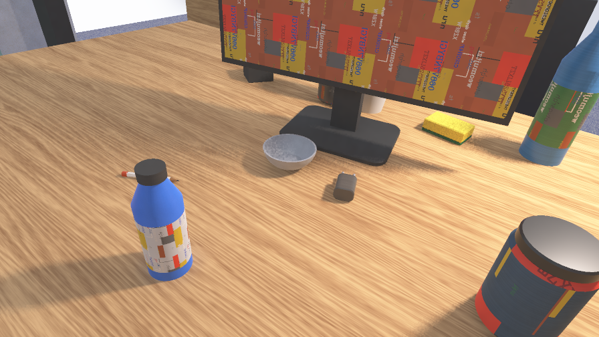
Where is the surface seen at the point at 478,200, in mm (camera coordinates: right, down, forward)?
(294, 52, 589)

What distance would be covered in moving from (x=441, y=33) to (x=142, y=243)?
0.527 metres

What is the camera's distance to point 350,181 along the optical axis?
567mm

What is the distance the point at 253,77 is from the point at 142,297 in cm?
65.6

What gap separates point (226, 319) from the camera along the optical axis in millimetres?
389

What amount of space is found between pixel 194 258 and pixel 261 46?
444 mm

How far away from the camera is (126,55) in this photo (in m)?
1.052

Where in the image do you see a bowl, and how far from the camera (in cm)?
(289, 151), 66.3 cm

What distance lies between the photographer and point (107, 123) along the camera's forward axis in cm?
72.1

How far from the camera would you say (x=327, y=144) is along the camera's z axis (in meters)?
0.688

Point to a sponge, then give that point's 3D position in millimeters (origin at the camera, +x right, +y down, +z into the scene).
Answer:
(448, 128), at (306, -83, 737)

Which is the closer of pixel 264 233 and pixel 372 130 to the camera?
pixel 264 233

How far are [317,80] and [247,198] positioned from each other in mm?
285

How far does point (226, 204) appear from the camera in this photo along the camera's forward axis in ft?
1.775

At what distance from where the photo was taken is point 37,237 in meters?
0.467

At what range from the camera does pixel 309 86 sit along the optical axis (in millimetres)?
946

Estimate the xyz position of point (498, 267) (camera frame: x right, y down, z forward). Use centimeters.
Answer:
(20.7, 10.3, 37.4)

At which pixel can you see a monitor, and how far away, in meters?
(390, 59), 0.622 meters

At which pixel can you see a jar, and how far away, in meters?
[539,279], 0.328 meters

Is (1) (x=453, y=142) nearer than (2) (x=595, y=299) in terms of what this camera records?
No

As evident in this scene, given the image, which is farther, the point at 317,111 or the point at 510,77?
the point at 317,111
